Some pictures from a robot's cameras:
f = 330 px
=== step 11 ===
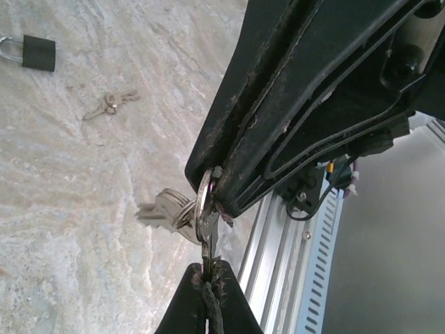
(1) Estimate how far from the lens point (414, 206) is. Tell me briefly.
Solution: Somewhere near 61.4 centimetres.
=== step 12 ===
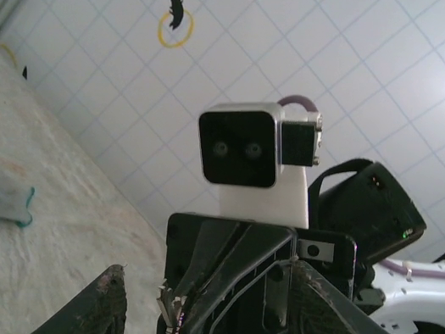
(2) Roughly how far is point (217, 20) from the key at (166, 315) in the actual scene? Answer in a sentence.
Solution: They're about 63.1 centimetres apart.
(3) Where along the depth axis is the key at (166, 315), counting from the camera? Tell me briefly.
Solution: About 10.6 centimetres from the camera.
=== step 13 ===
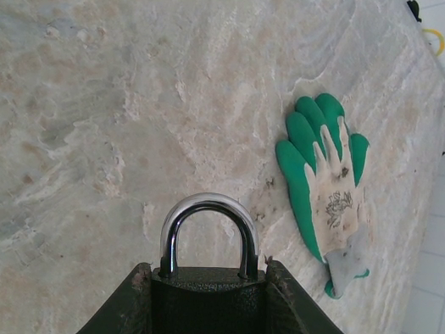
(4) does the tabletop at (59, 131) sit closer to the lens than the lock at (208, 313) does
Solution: No.
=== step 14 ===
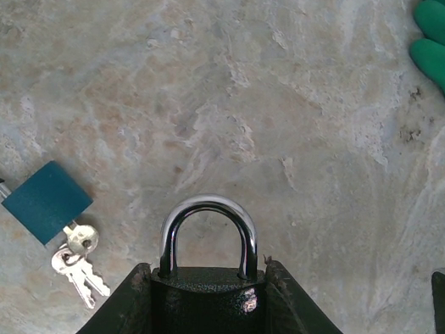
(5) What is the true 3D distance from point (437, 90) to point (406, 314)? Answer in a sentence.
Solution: I get 18.0 centimetres.
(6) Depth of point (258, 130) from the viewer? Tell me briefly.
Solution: 23.3 centimetres or so.
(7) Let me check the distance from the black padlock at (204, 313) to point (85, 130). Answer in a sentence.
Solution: They're about 15.3 centimetres apart.
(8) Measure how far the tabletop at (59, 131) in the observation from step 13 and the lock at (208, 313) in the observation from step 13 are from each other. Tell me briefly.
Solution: Straight line: 14.7 centimetres.
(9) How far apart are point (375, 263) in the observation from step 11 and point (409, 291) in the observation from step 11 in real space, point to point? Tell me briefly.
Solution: About 8.4 centimetres apart.
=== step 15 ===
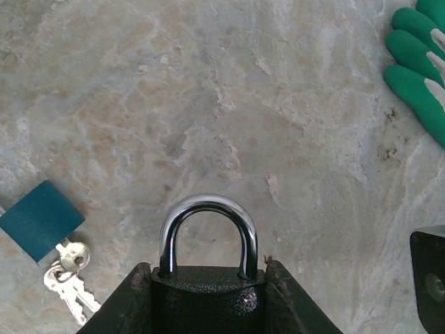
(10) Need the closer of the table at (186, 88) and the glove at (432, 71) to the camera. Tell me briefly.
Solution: Should be the table.
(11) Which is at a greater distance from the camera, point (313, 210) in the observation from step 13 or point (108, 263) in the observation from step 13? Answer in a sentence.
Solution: The farther one is point (313, 210) in the observation from step 13.
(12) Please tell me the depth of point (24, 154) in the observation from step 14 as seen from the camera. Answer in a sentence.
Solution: It's about 19.2 centimetres away.
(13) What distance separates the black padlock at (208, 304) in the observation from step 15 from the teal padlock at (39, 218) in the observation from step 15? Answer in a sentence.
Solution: They're about 14.6 centimetres apart.
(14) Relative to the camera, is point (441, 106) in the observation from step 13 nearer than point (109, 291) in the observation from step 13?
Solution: No.
